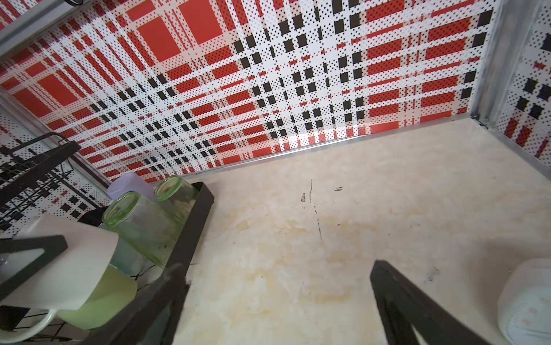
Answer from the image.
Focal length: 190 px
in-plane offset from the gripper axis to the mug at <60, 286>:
left: 229 mm and down: 105 mm
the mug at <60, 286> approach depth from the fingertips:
65 mm
